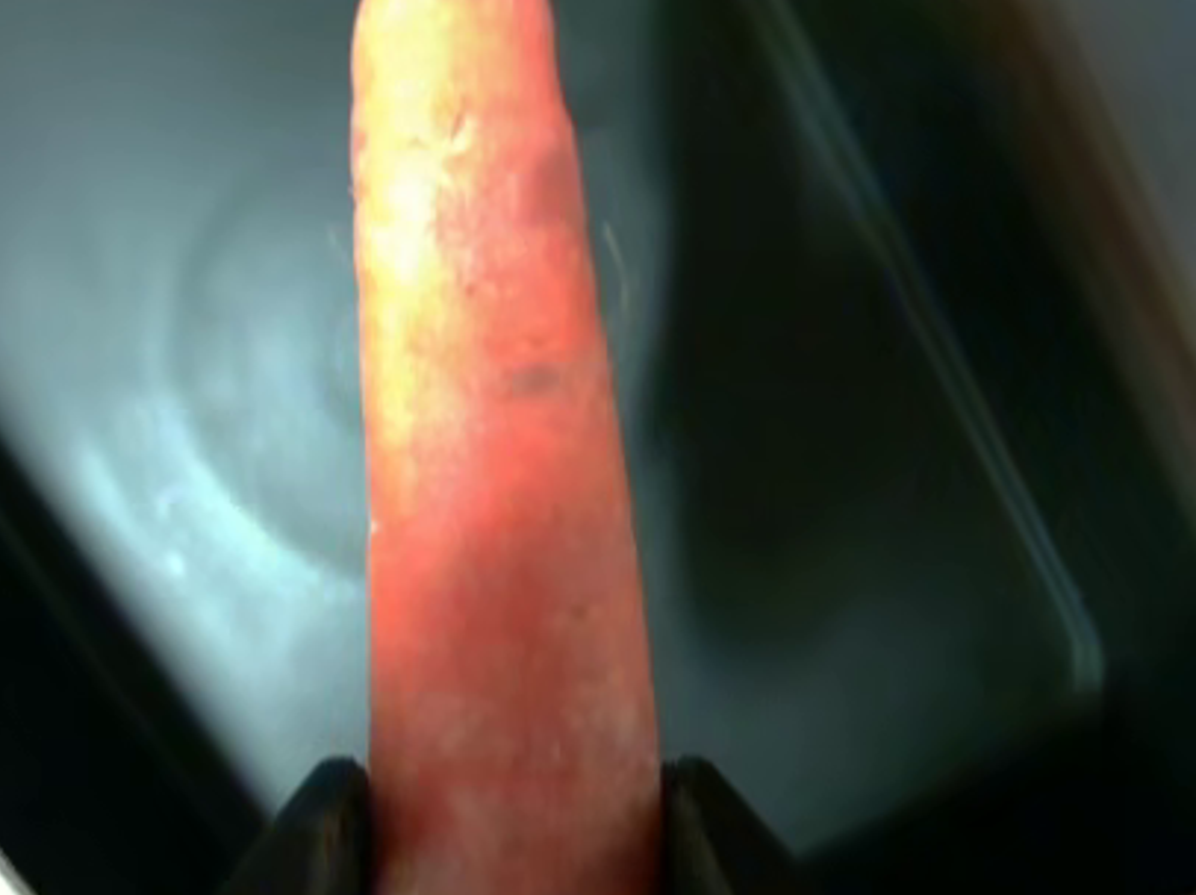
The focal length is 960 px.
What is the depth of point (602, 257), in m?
0.161
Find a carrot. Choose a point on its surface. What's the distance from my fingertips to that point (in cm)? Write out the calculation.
Where the fingertips would meet: at (510, 807), depth: about 9.5 cm
Carrot: at (508, 655), depth: about 7.8 cm
Ahead = object depth - fingertip depth = 7.8 - 9.5 = -1.7 cm
Right of the fingertips: about 0.0 cm
Down from the fingertips: about -1.8 cm
Straight-line distance = sqrt(ahead^2 + right^2 + down^2) = sqrt((-1.7)^2 + 0.0^2 + (-1.8)^2) = 2.5 cm
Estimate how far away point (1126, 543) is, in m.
0.167
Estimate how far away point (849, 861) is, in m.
0.183
